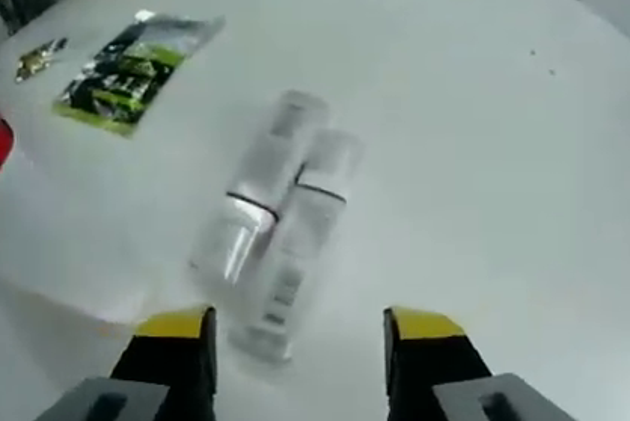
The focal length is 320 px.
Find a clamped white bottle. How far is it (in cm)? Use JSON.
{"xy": [279, 299], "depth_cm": 12.7}
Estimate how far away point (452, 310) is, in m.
0.148
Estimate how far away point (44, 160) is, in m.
0.196
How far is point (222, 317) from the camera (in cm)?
14.6
